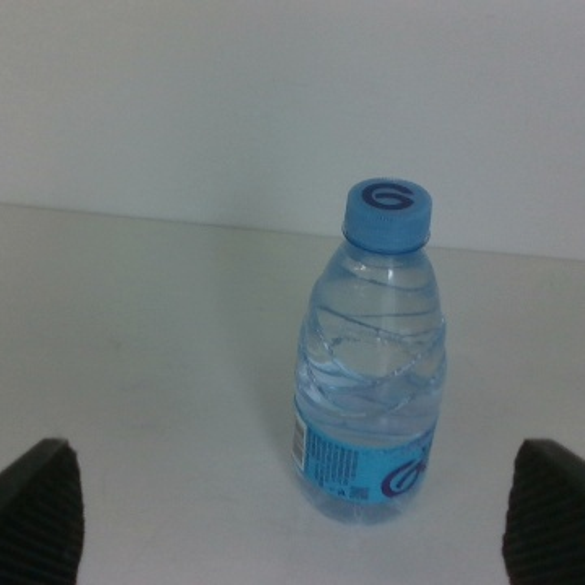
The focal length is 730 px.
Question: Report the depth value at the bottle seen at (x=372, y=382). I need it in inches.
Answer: About 11.3 inches

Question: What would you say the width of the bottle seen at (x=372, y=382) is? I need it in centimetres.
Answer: About 5.9 centimetres

